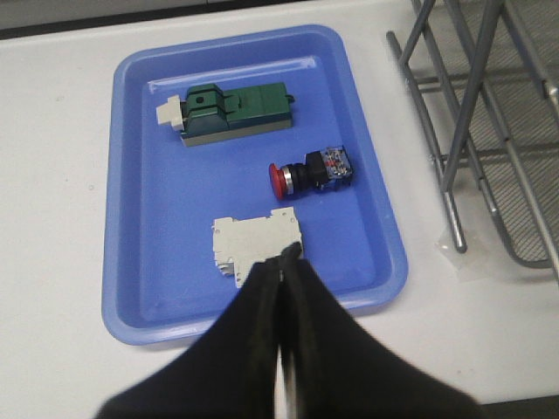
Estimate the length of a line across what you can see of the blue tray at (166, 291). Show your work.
Real size ≈ 25.8 cm
Edges: (107, 203), (374, 158)
Apparent size = √((374 − 107)² + (203 − 158)²) = 271 px
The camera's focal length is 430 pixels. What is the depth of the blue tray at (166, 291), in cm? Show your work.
Distance from the camera = focal length × real size / apparent size = 430 × 25.8 / 271 = 40.9 cm
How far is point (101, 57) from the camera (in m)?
0.536
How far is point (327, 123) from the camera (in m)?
0.462
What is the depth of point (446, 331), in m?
0.361
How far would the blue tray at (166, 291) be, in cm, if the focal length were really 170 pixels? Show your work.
Distance from the camera = focal length × real size / apparent size = 170 × 25.8 / 271 = 16.2 cm
